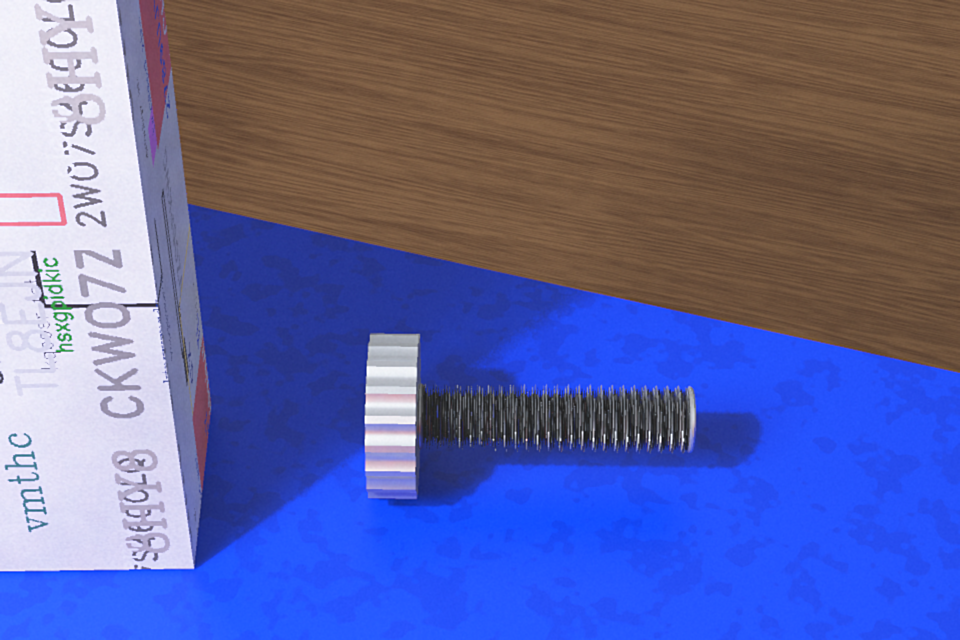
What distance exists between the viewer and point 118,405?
0.407 metres

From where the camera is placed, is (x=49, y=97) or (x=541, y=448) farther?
(x=541, y=448)

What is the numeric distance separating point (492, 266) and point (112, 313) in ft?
4.603

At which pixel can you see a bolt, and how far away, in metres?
(500, 417), 0.449 metres

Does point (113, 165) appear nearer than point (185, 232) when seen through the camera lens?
Yes

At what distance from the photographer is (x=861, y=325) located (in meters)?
1.734

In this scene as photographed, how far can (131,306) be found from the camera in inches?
15.30

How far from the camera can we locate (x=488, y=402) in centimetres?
44.9

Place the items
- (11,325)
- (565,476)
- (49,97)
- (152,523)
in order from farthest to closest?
(565,476)
(152,523)
(11,325)
(49,97)

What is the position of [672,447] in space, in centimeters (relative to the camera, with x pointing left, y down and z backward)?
(-4.4, 2.9, -45.1)

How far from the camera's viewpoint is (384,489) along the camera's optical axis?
17.44 inches

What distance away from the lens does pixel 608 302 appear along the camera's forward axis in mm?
512

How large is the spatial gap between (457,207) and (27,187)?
58.59 inches

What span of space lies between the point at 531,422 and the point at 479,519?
0.087 ft

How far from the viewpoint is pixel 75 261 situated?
0.380 meters

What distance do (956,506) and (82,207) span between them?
0.714 ft

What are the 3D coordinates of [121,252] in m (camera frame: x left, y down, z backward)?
(0.070, -0.013, -0.379)

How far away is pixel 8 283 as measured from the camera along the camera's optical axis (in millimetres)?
384
